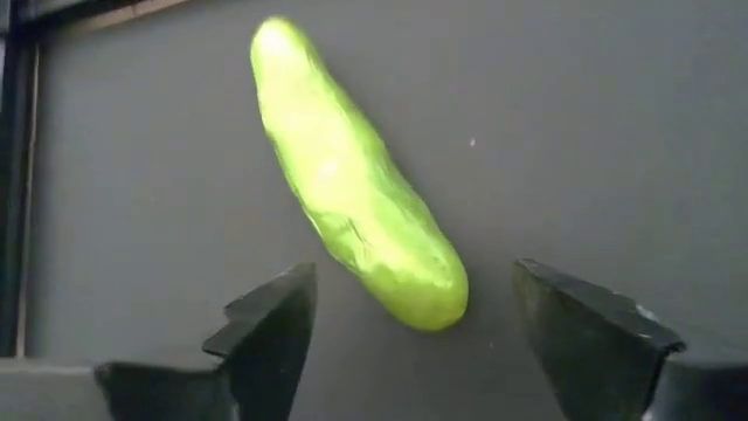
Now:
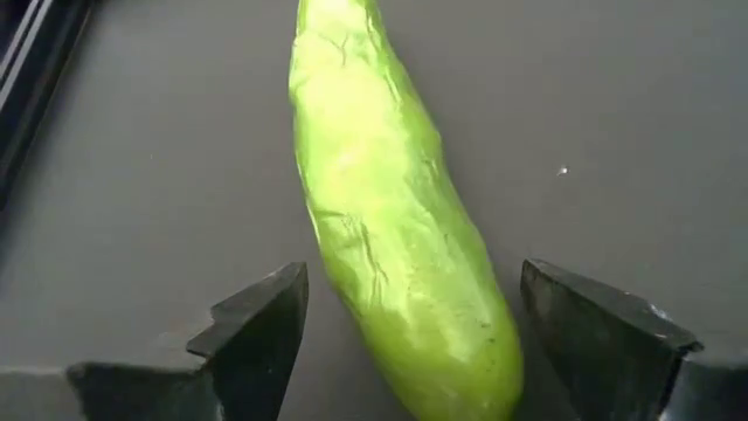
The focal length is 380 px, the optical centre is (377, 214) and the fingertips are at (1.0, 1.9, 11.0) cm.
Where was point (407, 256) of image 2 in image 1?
[383, 231]
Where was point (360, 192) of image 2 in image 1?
[340, 194]
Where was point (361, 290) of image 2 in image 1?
[358, 258]
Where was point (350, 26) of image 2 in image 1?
[298, 72]
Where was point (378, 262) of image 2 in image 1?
[365, 238]
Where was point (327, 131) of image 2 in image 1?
[305, 155]
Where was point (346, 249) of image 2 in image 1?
[340, 235]
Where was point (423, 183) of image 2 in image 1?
[379, 177]
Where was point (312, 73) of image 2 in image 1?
[280, 113]
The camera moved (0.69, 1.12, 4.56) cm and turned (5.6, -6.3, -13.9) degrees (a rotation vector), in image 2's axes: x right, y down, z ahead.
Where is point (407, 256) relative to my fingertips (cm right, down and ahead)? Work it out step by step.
In image 1: (383, 231)
Lens distortion: small, but the shift is too small to rely on once the turn is undone
Estimated depth: about 9.2 cm
Right of the camera = (x - centre x) * depth / focal length = (407 - 377) * 9.2 / 380 = 0.7 cm
Down from the camera = (y - centre y) * depth / focal length = (256 - 214) * 9.2 / 380 = 1.0 cm
Offset = (right, down, depth) - fingertips = (0.7, 1.0, 9.2) - (1.0, 1.9, 11.0) = (-0.3, -0.9, -1.8) cm
Between the fingers? maybe
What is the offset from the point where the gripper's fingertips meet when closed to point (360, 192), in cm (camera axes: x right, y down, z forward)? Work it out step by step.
In image 1: (340, 194)
Lens distortion: small
With the camera's turn undone = (340, 194) rotated by (-5.6, 6.3, 13.9) degrees = (383, 228)
Shift in y = 228 - 192 = 36 px
Pixels from centre = 228 - 214 = 14 px
Depth = (focal length * move down - pixels from centre * move ahead) / shift = (380 * 1.12 - 14 * 4.56) / 36 = (425.6 - 63.84) / 36 = 361.76 / 36 = 10.0 cm
Right of the camera = (x - centre x) * depth / focal length = (360 - 377) * 10.0 / 380 = -0.4 cm
Down from the camera = (y - centre y) * depth / focal length = (192 - 214) * 10.0 / 380 = -0.6 cm
Offset = (right, down, depth) - fingertips = (-0.4, -0.6, 10.0) - (1.0, 1.9, 11.0) = (-1.4, -2.5, -1.0) cm
Between the fingers? no
